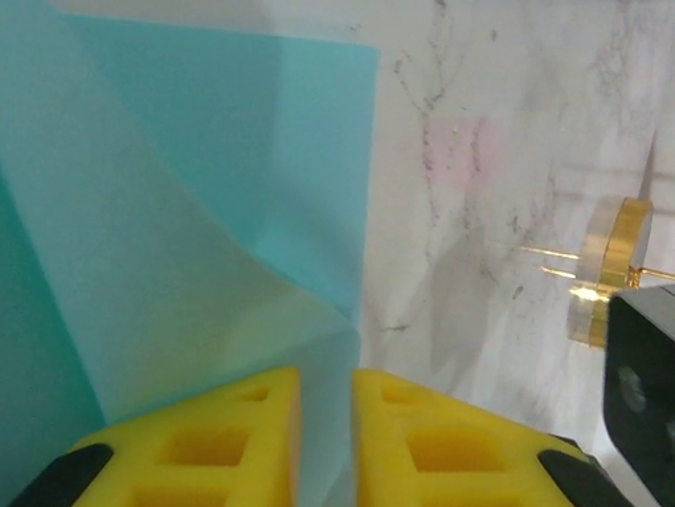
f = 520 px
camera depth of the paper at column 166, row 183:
2.8 in
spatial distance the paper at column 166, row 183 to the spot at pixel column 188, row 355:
1.1 in
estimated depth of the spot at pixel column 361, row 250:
4.8 in
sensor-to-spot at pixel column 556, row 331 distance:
13.9 in
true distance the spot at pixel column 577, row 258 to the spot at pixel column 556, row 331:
2.0 in
